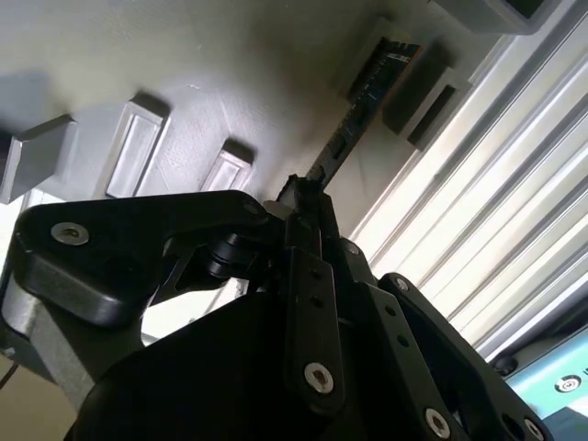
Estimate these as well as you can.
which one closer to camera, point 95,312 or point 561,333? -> Point 95,312 is the nearer one.
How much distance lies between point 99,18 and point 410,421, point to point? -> Roughly 18.7cm in a straight line.
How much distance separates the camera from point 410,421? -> Somewhere near 6.1cm.
